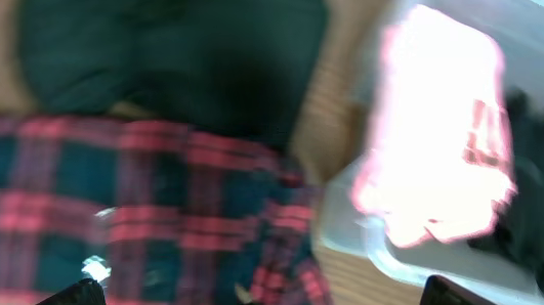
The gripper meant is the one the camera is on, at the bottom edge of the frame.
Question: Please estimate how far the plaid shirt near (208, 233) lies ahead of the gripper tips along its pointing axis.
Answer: approx. 16.0cm

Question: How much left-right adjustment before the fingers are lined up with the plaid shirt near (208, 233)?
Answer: 3.9cm to the left

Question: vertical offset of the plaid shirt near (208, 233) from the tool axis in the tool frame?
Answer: 9.5cm down

